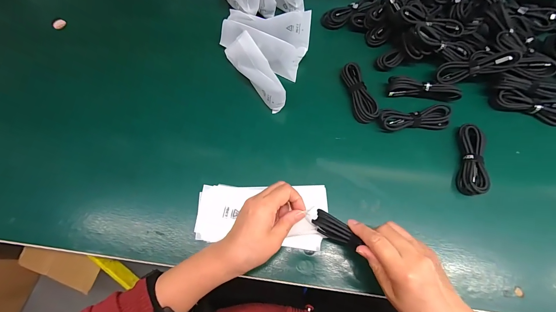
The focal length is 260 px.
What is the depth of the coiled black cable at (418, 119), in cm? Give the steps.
Opposite edges: (378, 121), (450, 115)
Real span ≈ 11.5 cm
Span in the image = √((450 - 378)² + (121 - 115)²) = 72 px
Distance = focal length × real span / span in the image = 260 × 11.5 / 72 = 41.5 cm
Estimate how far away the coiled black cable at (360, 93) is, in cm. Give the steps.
Opposite edges: (349, 62), (369, 122)
Real span ≈ 10.4 cm
Span in the image = √((369 - 349)² + (122 - 62)²) = 63 px
Distance = focal length × real span / span in the image = 260 × 10.4 / 63 = 42.9 cm
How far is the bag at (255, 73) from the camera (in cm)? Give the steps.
Opposite edges: (234, 40), (282, 108)
Real span ≈ 13.9 cm
Span in the image = √((282 - 234)² + (108 - 40)²) = 83 px
Distance = focal length × real span / span in the image = 260 × 13.9 / 83 = 43.5 cm
